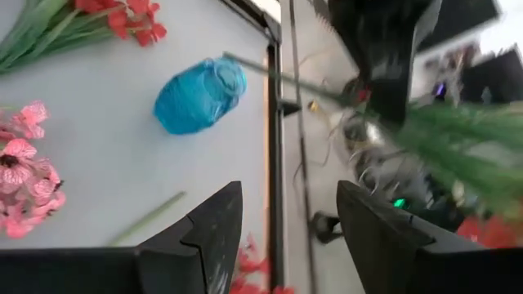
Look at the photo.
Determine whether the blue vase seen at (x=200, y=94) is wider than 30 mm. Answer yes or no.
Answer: yes
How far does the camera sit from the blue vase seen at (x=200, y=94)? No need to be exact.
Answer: around 30 cm
